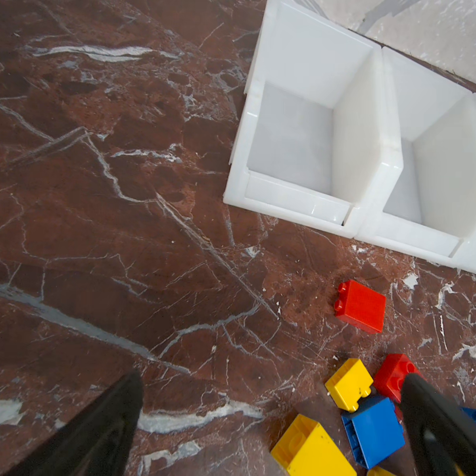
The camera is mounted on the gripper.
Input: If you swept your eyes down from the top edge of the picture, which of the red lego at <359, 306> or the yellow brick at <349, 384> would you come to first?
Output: the red lego
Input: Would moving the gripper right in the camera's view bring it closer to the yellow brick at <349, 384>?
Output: yes
